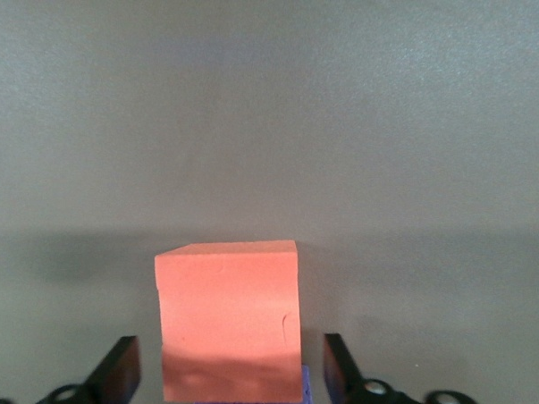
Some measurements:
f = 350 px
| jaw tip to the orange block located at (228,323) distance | 2.9 centimetres. |
